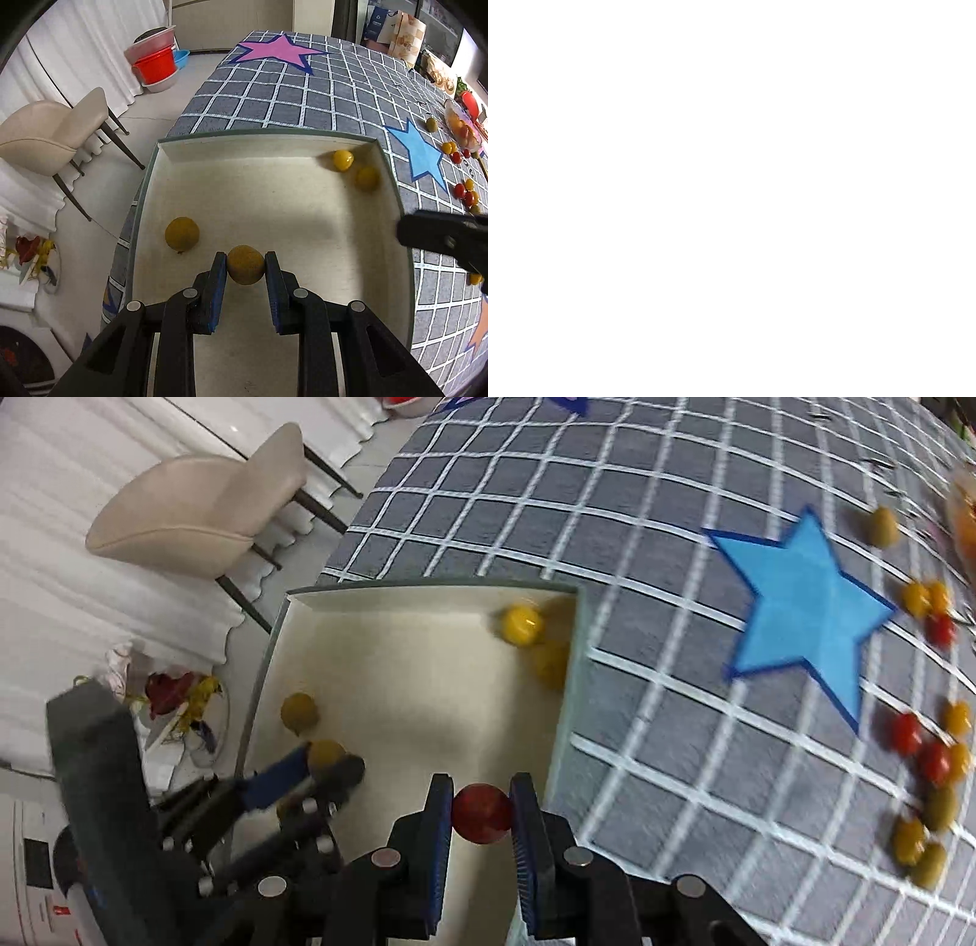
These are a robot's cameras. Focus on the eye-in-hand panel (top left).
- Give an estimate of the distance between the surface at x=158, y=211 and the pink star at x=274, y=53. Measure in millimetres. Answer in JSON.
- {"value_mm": 356}
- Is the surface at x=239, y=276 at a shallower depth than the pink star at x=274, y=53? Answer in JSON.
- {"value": true}
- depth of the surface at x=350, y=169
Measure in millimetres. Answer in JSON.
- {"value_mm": 162}
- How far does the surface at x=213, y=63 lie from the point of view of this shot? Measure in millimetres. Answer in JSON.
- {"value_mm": 1279}
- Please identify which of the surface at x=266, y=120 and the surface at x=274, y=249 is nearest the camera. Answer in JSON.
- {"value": "surface at x=274, y=249"}
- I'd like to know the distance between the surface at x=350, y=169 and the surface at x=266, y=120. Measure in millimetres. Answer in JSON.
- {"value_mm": 107}
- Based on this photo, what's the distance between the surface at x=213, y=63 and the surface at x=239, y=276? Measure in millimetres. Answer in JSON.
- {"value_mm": 1777}
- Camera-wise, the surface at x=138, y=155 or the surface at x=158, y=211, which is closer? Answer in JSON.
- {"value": "surface at x=158, y=211"}
